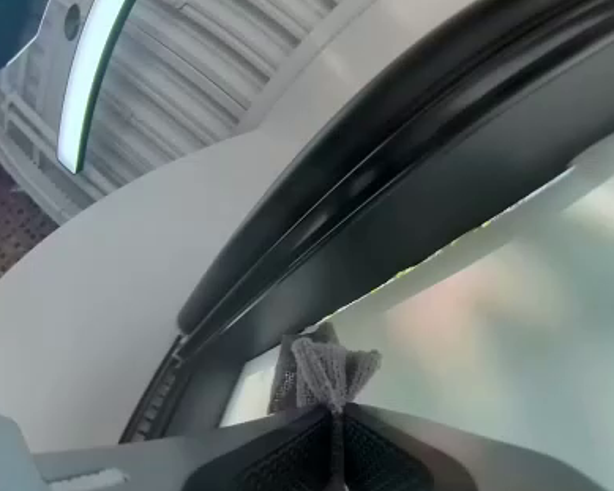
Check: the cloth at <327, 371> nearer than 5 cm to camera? No.
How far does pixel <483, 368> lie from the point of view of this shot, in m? About 0.079 m.
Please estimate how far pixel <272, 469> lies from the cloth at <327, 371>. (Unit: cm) About 5.2 cm.
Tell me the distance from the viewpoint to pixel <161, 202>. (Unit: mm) About 492 mm.
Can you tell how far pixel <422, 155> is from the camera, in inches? About 4.6 in.
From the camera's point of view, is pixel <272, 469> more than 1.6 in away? Yes.
